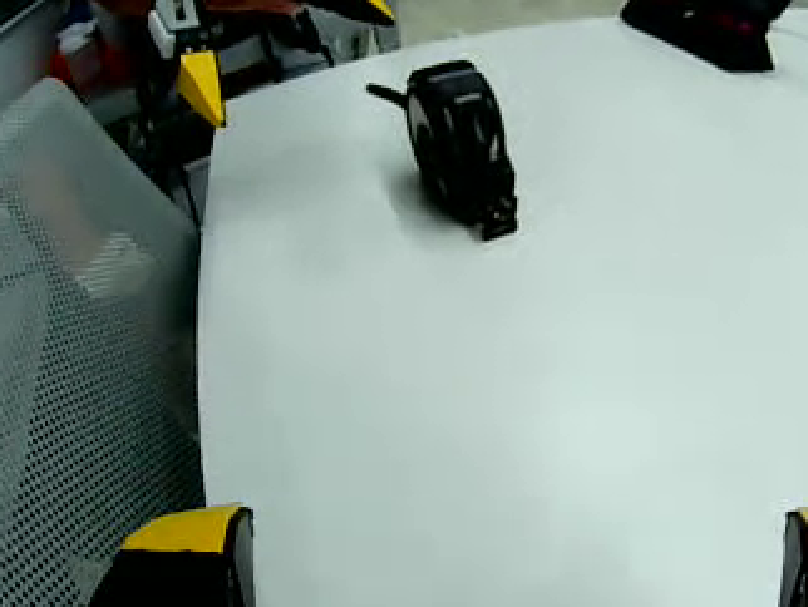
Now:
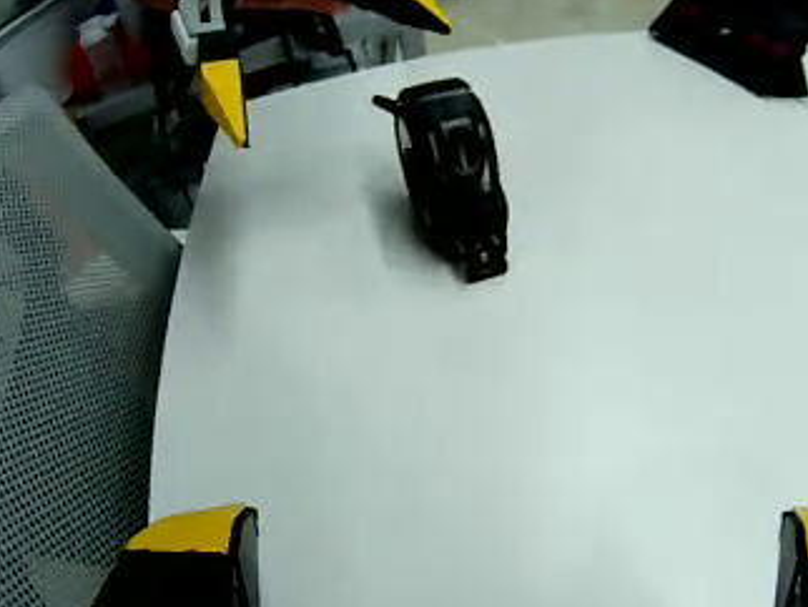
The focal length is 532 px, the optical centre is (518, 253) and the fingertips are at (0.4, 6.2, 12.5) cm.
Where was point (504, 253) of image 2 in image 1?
[514, 214]
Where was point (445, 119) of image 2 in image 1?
[458, 94]
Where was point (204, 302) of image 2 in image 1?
[227, 281]
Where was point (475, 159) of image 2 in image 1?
[487, 129]
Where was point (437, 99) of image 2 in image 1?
[447, 78]
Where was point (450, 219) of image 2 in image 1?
[464, 185]
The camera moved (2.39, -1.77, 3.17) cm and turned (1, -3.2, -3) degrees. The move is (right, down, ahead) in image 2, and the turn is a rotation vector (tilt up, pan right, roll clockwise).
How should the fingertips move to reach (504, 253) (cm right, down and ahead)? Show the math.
Same point in image 1: (514, 214)
Lens distortion: small
Corrected for the turn = (514, 214) rotated by (-1, 3.2, 3) degrees = (546, 224)
Disparity in x = 546 − 504 = 42 px
Pixels from centre = 546 − 518 = 28 px
Depth = (focal length × move right − pixels from centre × move ahead) / disparity = (532 × 2.39 − 28 × 3.17) / 42 = (1271.48 − 88.76) / 42 = 1182.72 / 42 = 28.2 cm
Right of the camera = (x − centre x) × depth / focal length = (504 − 518) × 28.2 / 532 = -0.7 cm
Down from the camera = (y − centre y) × depth / focal length = (253 − 253) × 28.2 / 532 = 0.0 cm
From the fingertips = (right, down, depth) − fingertips = (-0.7, 0.0, 28.2) − (0.4, 6.2, 12.5) = (-1.1, -6.2, 15.7) cm
Between the fingers? no
